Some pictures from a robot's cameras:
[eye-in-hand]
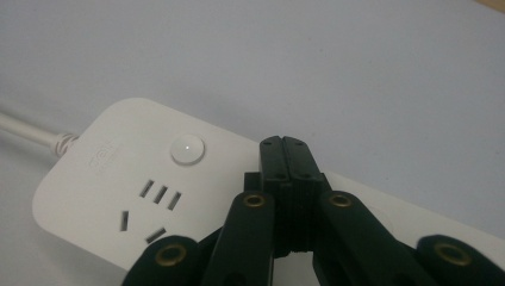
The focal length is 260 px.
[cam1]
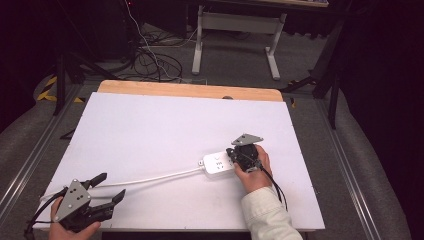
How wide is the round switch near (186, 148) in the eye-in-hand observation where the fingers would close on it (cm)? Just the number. 1.4
